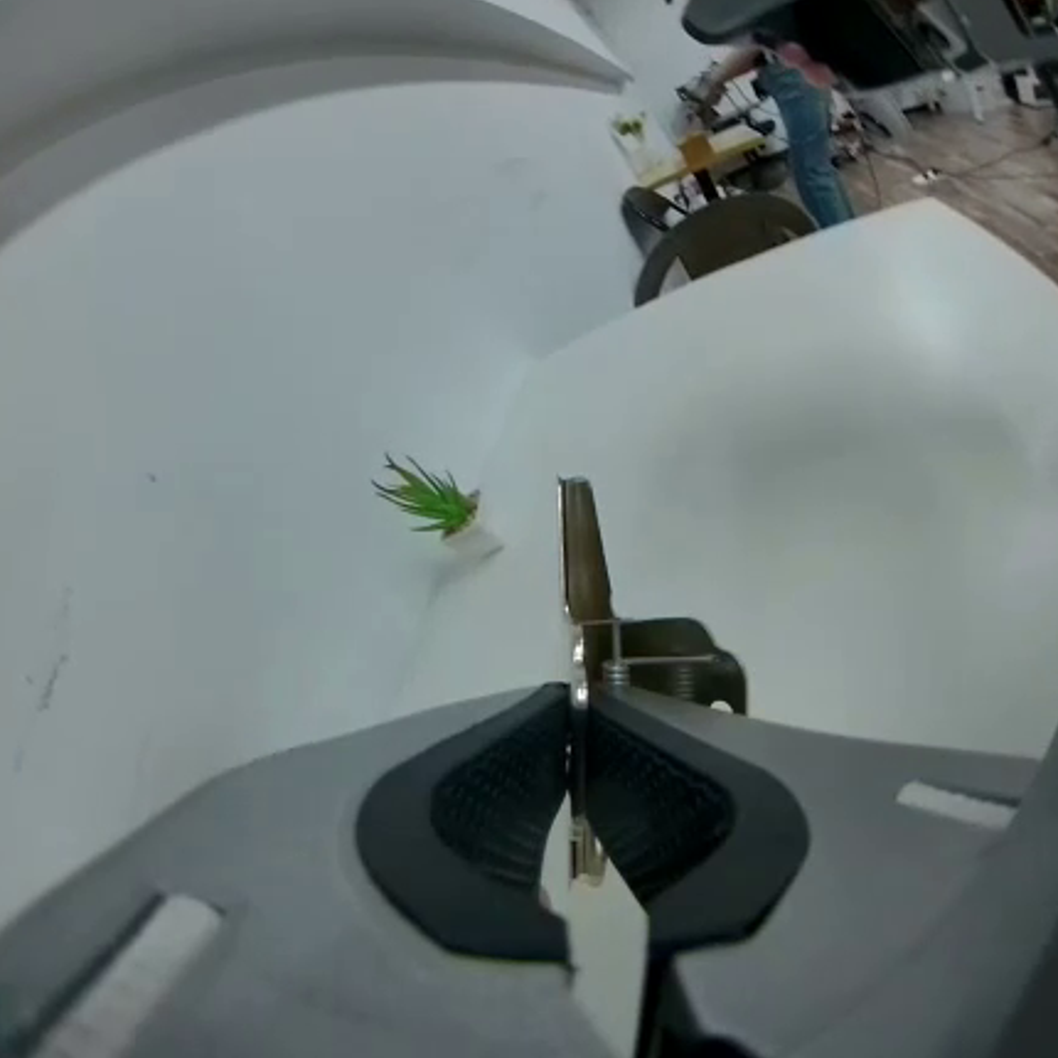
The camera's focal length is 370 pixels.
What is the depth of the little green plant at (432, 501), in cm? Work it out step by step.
Physical span ≈ 9.1 cm
Edge pixels: (387, 460), (462, 528)
Apparent span = √((462 - 387)² + (528 - 460)²) = 101 px
Distance = focal length × physical span / apparent span = 370 × 9.1 / 101 = 33.3 cm
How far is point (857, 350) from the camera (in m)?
0.219
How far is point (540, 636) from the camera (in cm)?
25.9
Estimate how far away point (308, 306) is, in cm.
32.2
